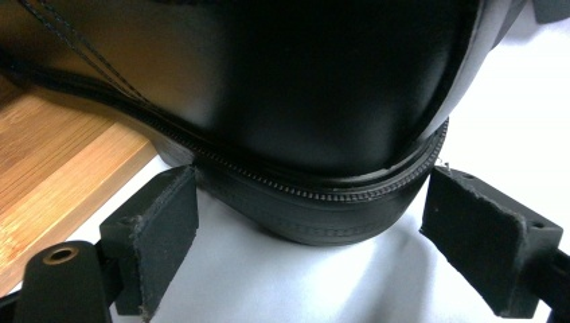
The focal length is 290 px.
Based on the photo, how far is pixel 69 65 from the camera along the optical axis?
0.100 metres

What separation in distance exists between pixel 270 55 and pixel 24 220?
0.359 feet

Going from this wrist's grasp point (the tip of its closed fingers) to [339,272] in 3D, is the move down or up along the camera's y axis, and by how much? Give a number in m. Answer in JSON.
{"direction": "down", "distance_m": 0.032}

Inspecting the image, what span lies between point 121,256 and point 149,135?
56mm

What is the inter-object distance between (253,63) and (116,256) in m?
0.051

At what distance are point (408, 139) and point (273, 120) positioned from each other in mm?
33

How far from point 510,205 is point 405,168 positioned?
0.024 meters

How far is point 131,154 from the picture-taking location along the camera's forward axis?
119 mm

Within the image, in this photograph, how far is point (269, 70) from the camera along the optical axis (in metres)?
0.066

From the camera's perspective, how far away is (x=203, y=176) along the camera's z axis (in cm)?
9.3

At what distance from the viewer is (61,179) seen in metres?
0.113

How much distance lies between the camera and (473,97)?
141 millimetres

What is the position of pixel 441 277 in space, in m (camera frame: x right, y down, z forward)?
(0.055, 0.041, 0.101)

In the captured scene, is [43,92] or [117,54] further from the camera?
[43,92]

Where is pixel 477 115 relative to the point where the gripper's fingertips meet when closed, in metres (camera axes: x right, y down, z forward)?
(0.081, -0.029, 0.022)

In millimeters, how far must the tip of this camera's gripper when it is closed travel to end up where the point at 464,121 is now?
80

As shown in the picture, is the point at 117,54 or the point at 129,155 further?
the point at 129,155

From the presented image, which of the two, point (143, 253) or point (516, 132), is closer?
point (143, 253)

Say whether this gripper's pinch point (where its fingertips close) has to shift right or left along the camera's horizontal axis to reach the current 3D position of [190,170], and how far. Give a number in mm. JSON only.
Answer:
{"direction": "left", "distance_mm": 38}

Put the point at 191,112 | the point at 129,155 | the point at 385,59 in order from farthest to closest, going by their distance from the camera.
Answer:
the point at 129,155
the point at 191,112
the point at 385,59

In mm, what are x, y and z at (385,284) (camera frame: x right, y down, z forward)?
(35, 42, 100)

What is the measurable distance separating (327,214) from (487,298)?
4.2cm

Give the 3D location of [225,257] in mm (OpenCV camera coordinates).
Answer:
(-22, 35, 106)

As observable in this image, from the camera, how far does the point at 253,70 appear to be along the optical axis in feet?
0.220

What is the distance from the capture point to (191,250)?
107 mm

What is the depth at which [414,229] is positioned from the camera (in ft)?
0.360

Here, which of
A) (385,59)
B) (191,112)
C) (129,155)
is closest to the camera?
(385,59)
